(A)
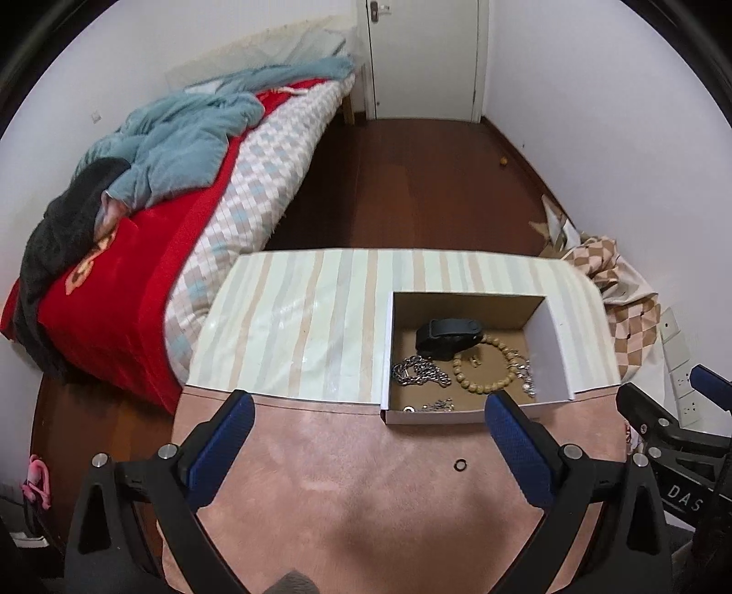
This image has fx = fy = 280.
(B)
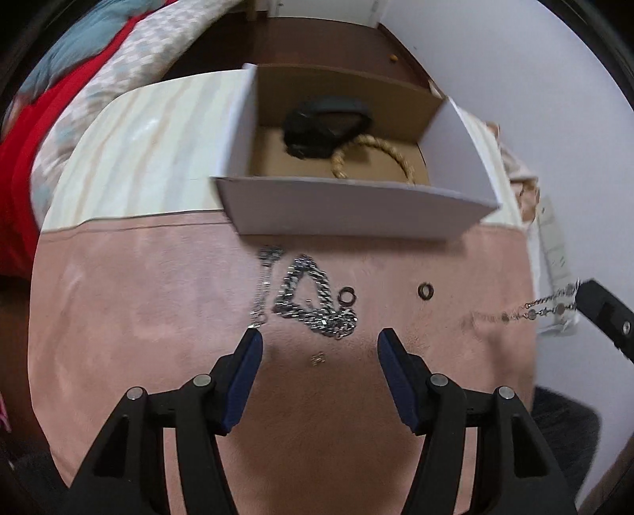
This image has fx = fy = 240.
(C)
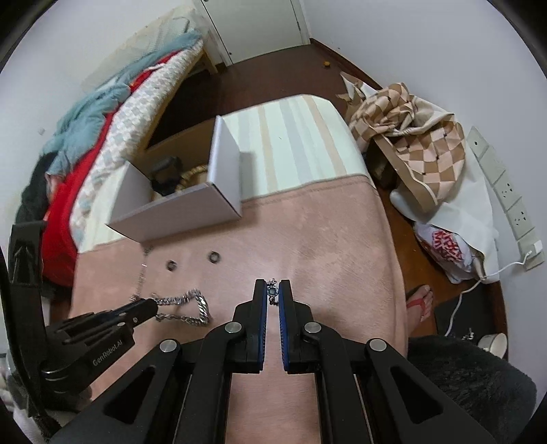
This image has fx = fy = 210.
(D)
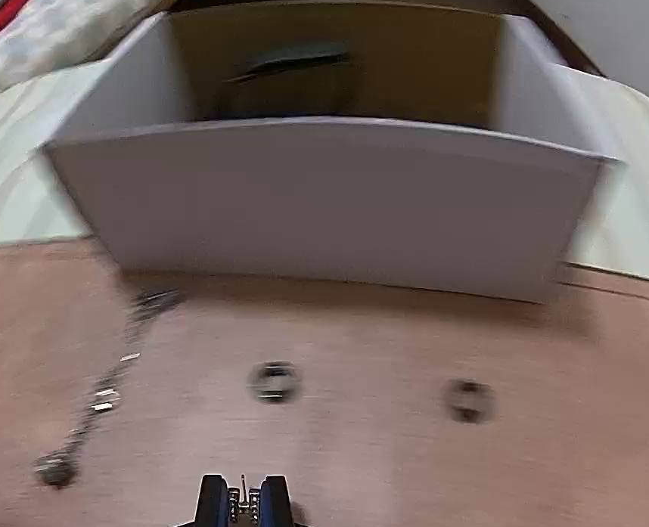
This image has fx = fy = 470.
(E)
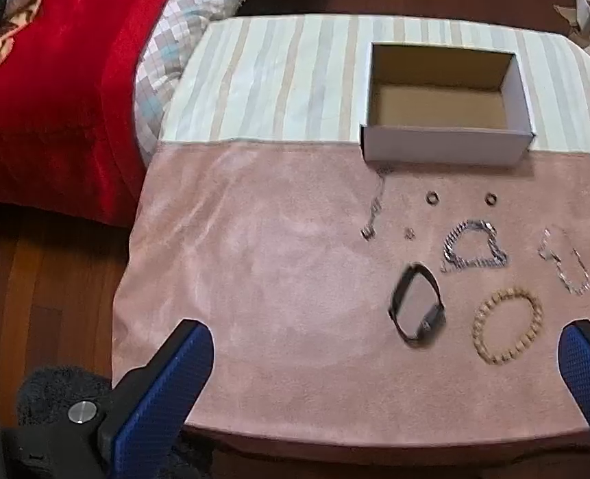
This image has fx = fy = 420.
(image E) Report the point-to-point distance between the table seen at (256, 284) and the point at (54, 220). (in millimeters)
858 millimeters
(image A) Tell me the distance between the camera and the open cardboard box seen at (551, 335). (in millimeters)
That's 242 millimeters.
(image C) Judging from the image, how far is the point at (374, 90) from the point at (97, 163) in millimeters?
roughly 1001 millimeters
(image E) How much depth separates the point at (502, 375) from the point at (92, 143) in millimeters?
215 millimeters behind.
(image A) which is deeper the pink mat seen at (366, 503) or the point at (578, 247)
Farther: the point at (578, 247)
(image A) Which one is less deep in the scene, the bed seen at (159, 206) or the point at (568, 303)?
That would be the point at (568, 303).
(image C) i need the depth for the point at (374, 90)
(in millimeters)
I'd estimate 610 millimeters.
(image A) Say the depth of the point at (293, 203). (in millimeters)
Its depth is about 1206 millimeters.
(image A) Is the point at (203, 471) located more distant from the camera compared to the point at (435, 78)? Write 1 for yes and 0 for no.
0
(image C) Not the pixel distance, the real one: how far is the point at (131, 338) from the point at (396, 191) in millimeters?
I'd say 714 millimeters.
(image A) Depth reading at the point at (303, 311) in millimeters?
The point at (303, 311) sits about 348 millimeters away.
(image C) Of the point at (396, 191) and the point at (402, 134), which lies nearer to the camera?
The point at (402, 134) is nearer the lens.
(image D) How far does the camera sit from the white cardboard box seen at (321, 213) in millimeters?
Depth: 147 millimeters.
